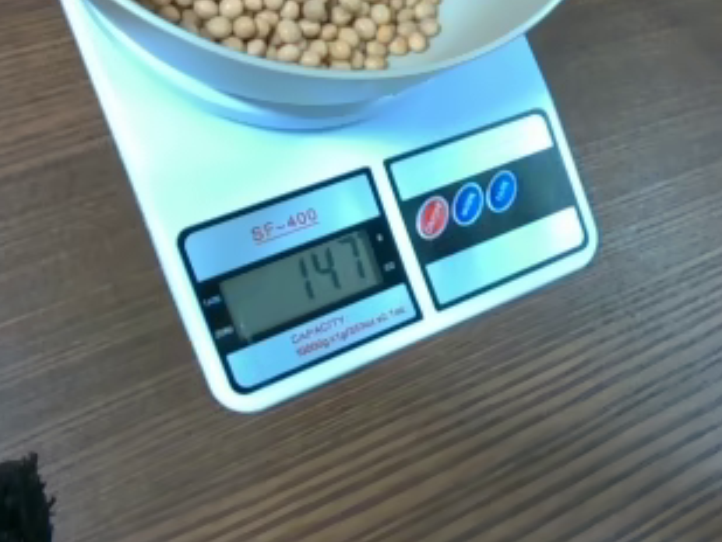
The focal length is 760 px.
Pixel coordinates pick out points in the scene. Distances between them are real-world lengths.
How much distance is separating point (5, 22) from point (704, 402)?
0.296 meters

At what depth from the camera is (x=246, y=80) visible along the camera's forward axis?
187 mm

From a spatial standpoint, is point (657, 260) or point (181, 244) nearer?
point (181, 244)

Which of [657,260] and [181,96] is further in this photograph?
[657,260]

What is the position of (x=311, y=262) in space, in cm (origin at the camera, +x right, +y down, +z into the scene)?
(-1.6, -0.3, 25.3)

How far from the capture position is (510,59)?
27.6 centimetres

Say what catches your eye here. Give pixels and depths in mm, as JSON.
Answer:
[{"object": "scale", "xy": [484, 262], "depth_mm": 271}]

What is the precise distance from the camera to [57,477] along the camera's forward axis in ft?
0.799

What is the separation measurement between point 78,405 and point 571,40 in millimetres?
234

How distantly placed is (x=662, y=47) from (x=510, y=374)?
0.530ft

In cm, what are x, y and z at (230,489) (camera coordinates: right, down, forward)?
(-4.2, 7.1, 25.5)

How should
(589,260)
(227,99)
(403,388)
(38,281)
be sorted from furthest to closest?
1. (589,260)
2. (403,388)
3. (38,281)
4. (227,99)

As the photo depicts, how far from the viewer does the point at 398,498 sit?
267 millimetres

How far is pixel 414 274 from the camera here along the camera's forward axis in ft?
0.863

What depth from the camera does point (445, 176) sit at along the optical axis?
10.48 inches

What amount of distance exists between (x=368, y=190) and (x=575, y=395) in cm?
11.4

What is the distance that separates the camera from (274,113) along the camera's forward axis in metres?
0.234

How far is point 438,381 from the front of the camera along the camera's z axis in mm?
276
